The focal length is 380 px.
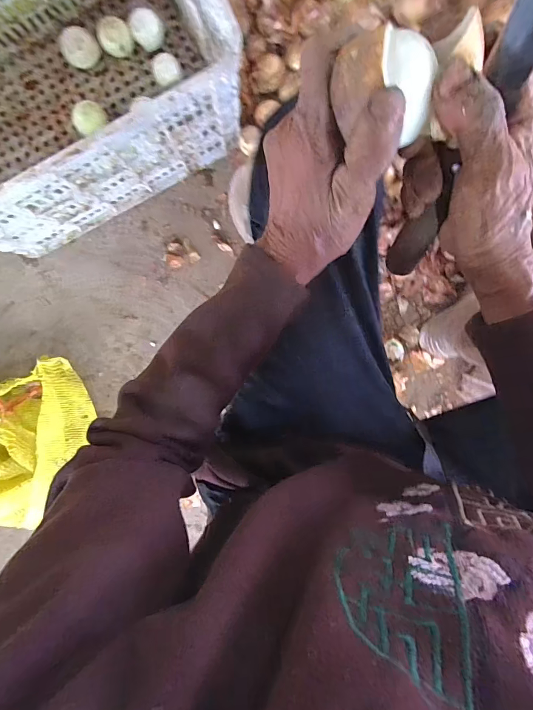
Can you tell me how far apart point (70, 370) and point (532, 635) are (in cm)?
79.2

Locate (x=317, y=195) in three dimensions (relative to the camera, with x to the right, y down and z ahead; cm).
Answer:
(2.9, -8.9, 21.3)

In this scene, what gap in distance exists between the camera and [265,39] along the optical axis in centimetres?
67.7

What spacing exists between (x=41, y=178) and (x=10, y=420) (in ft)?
1.63

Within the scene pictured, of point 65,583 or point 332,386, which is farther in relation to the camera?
point 332,386

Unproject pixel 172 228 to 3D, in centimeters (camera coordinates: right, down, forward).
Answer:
(-18.8, -25.2, 76.0)

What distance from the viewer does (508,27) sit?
0.18m

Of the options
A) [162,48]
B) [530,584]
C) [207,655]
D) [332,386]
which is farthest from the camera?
[162,48]

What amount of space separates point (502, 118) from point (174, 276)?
0.67m

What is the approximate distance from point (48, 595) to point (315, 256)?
0.22 m

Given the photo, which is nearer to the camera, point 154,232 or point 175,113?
point 175,113

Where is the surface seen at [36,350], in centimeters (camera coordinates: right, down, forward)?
(-49.2, -1.0, 81.4)

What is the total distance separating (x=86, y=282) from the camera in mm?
773

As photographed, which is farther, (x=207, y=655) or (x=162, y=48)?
(x=162, y=48)

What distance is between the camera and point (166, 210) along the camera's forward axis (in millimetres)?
756

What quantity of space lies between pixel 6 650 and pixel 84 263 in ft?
2.43

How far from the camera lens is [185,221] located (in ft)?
2.49

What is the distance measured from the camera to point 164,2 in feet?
2.25

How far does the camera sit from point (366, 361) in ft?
1.23

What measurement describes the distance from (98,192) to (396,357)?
0.64m

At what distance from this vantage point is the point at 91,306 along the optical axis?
786mm

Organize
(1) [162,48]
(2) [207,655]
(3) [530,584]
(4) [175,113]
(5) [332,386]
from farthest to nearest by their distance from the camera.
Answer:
(1) [162,48] > (4) [175,113] > (5) [332,386] > (3) [530,584] > (2) [207,655]

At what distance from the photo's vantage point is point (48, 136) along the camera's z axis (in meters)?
0.71
